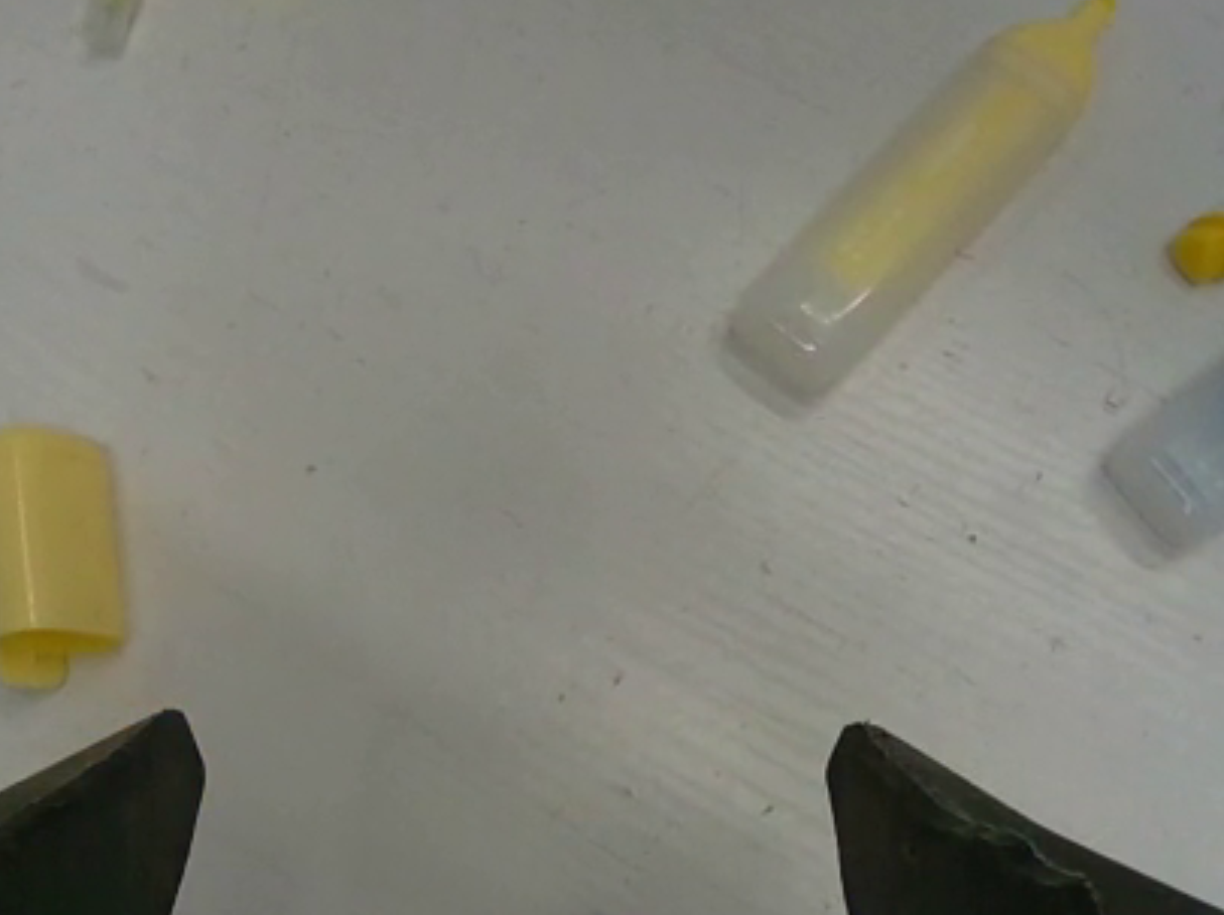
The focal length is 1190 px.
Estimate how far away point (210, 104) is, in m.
0.24
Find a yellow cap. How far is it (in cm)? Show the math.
Position in the image: (46, 484)
Edges: (40, 431), (61, 681)
Size in pixels = sqrt((61 - 40)**2 + (681 - 431)**2) = 251 px
True size ~ 4.5 cm
Distance = focal length * true size / size in pixels = 1190 * 4.5 / 251 = 21.3 cm
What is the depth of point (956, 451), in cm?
21.9
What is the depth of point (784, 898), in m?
0.20
